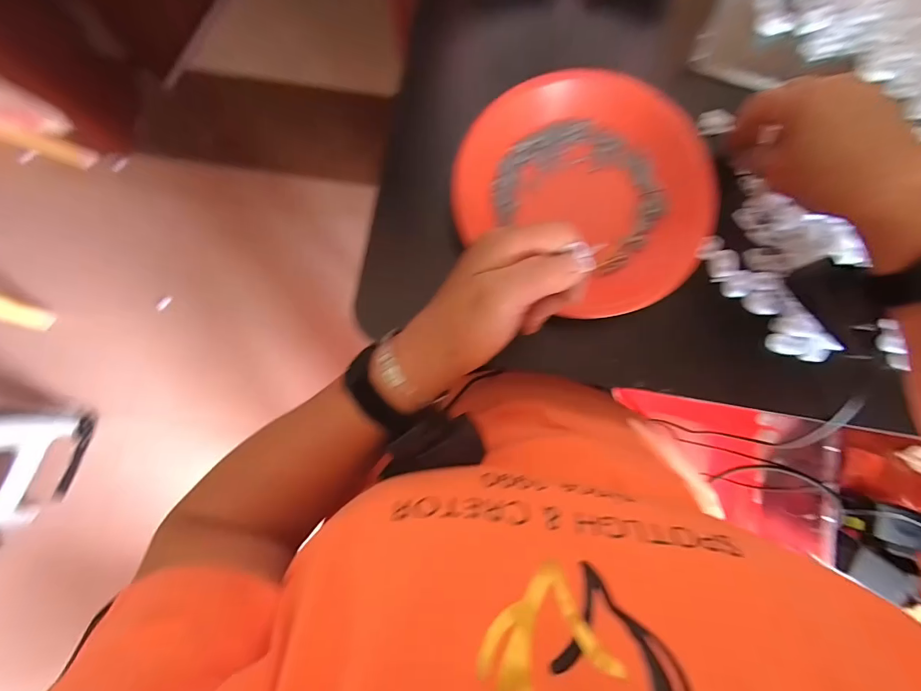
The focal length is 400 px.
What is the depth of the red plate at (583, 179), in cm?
31.8
